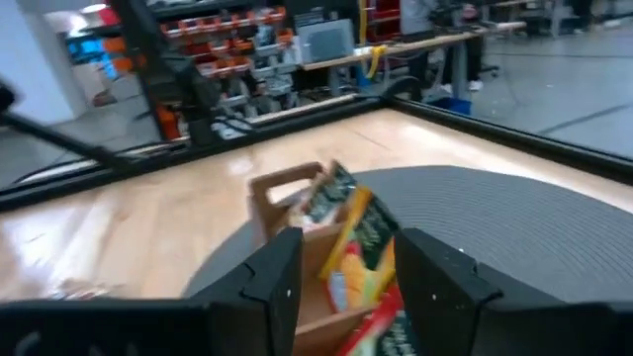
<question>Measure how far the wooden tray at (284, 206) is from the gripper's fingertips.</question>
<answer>About 7.4 inches</answer>
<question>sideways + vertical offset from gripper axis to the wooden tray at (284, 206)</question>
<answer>1.6 inches left, then 2.7 inches down</answer>
